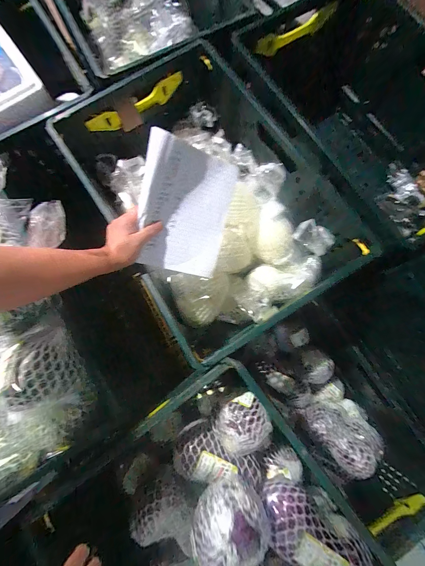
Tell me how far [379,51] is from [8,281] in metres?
1.02

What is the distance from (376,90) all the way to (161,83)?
633 mm

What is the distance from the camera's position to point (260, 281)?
1.869 ft

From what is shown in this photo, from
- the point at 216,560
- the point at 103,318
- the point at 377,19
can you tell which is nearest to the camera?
the point at 216,560

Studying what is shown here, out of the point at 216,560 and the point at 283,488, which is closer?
the point at 216,560

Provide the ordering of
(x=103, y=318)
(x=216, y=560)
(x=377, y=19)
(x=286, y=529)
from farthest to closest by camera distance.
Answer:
1. (x=377, y=19)
2. (x=103, y=318)
3. (x=286, y=529)
4. (x=216, y=560)

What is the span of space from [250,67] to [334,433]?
1.01m

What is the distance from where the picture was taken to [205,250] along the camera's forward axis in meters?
0.46

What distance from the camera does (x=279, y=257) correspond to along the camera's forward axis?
1.935 feet

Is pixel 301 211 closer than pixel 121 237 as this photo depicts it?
No

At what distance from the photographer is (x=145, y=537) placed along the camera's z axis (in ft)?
1.41

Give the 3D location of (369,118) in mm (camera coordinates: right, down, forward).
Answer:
(493, -517, 764)

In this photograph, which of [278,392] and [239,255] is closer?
[239,255]

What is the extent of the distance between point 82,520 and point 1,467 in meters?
0.25

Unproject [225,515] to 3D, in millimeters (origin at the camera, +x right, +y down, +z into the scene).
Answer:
(20, 348, 365)

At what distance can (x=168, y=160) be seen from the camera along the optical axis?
381 mm

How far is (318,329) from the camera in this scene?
0.84m

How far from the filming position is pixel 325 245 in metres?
0.52

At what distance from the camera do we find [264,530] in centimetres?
36.6

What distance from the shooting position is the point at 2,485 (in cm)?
38.6

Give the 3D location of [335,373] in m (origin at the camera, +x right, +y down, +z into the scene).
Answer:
(0.426, 0.315, 0.845)

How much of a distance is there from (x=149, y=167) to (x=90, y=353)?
0.41m

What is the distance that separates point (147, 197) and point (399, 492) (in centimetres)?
111.2
